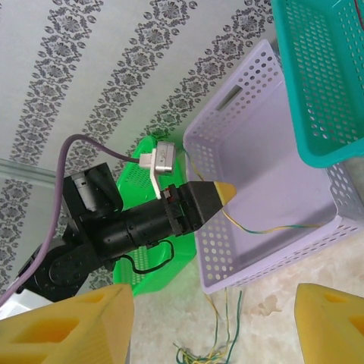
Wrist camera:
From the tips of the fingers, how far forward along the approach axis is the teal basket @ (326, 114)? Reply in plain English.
Along the tool axis, the teal basket @ (326, 114) sits beyond the tool tip by 30.1 centimetres.
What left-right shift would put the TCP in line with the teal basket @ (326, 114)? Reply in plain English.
The sideways correction needed to align the end effector with the teal basket @ (326, 114) is 14.2 centimetres right.
